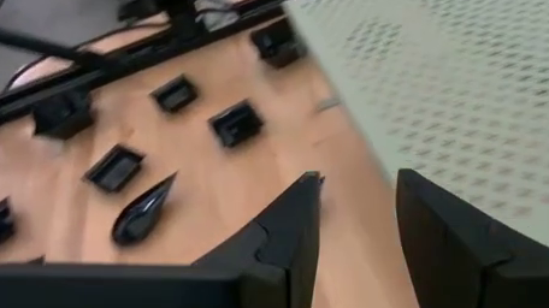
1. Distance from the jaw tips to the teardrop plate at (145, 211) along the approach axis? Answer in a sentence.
That'd be 26.3 centimetres.
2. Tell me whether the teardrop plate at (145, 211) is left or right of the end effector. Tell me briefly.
Left, that's it.
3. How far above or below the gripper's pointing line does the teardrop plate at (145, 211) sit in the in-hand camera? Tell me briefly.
18.8 centimetres down.
